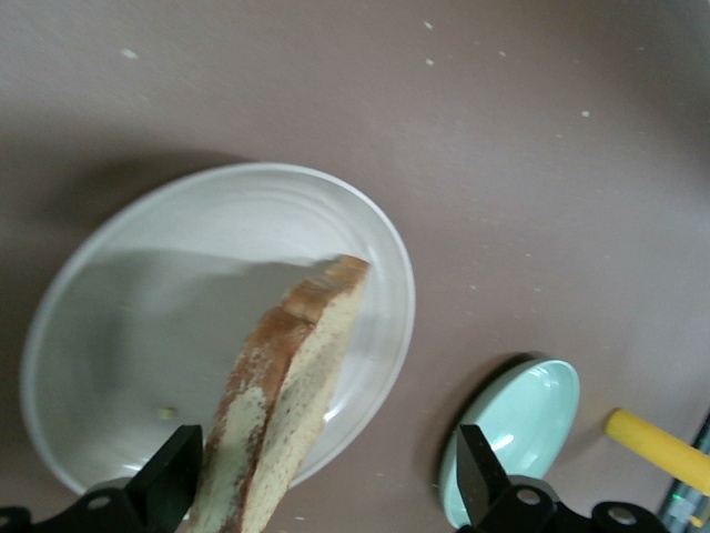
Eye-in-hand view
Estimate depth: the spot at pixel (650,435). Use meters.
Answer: 0.62 meters
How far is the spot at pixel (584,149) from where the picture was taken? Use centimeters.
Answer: 38 centimeters
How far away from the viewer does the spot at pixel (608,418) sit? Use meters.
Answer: 0.66 meters
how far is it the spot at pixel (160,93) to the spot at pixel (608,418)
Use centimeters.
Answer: 74 centimeters
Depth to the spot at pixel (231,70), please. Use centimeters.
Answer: 20 centimeters
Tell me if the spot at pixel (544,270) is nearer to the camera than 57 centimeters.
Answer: yep
